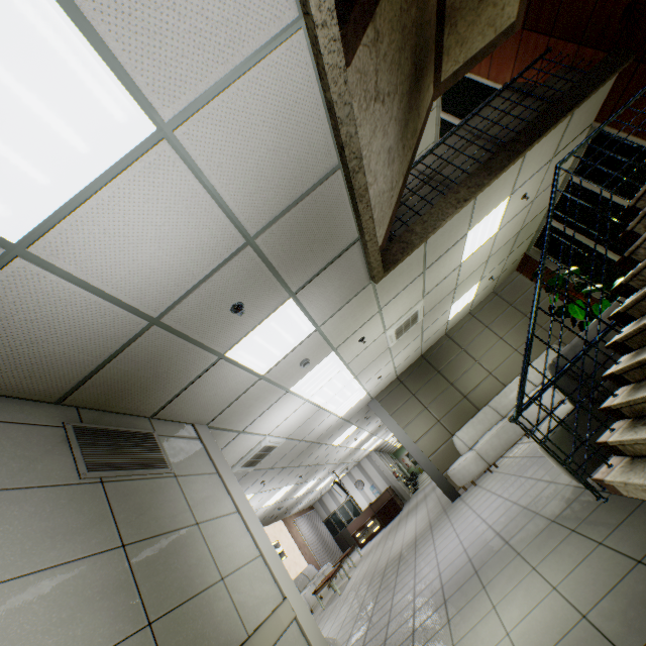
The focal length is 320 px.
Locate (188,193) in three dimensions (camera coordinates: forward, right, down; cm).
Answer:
(206, -86, -83)

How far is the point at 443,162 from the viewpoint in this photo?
512 centimetres

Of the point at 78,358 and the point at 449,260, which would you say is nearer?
the point at 78,358

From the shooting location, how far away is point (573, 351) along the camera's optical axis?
374 centimetres

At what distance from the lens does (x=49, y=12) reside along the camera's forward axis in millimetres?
1248

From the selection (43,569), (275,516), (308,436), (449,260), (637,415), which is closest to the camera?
(43,569)

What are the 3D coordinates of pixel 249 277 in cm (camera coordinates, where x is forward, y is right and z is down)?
(292, -66, -42)

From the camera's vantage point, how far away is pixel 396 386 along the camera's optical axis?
9.73 metres

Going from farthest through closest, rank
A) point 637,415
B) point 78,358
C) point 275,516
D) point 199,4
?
point 275,516 > point 637,415 > point 78,358 > point 199,4

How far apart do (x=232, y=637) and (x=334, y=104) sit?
12.6 ft

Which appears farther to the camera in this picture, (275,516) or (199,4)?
(275,516)

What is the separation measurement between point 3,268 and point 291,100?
1.91 metres

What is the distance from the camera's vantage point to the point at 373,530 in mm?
15836

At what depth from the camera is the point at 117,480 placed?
2.51 metres

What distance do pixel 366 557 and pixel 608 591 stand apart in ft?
39.6

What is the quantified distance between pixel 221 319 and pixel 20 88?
1.99 m

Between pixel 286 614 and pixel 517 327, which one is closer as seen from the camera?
pixel 286 614

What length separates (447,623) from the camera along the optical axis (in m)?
3.31

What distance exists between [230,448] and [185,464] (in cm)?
213

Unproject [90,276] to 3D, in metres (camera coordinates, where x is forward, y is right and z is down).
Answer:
(2.03, -1.46, -0.29)

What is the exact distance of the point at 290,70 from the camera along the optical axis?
1.94 meters

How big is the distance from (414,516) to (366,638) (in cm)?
751

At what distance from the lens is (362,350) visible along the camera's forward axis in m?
6.26
